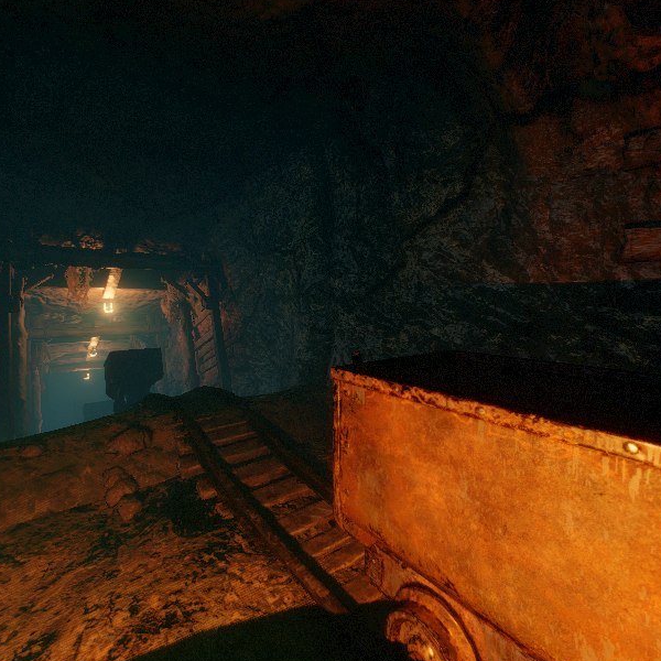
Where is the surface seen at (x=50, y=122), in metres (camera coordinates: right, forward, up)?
(-4.10, 5.00, 3.04)

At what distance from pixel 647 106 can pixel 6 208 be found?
31.4 feet

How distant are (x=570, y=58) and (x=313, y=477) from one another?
168 inches

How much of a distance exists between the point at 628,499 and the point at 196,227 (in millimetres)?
9378

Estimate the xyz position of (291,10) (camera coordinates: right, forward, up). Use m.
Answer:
(-0.37, 3.23, 3.00)

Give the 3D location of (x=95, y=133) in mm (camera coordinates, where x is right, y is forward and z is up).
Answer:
(-3612, 5272, 3023)

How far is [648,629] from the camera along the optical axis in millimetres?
825

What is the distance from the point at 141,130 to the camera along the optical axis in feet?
17.8

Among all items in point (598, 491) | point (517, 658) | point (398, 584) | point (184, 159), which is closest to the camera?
point (598, 491)

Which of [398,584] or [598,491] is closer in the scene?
[598,491]

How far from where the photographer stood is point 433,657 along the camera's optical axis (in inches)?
57.6

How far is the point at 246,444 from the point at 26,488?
1.87 m

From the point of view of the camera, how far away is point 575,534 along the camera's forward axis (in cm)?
93

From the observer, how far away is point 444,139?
4.28m

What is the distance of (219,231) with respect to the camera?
28.4 feet

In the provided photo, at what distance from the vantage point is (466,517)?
116 cm

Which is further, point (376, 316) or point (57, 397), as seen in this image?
point (57, 397)

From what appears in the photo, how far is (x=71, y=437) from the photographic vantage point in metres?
3.45

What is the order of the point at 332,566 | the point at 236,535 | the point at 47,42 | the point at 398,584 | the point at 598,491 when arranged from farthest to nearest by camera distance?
the point at 47,42
the point at 236,535
the point at 332,566
the point at 398,584
the point at 598,491

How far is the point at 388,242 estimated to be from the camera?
5.15 meters

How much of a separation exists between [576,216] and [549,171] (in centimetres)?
50

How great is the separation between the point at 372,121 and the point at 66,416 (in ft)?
90.3

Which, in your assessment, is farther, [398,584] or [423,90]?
[423,90]
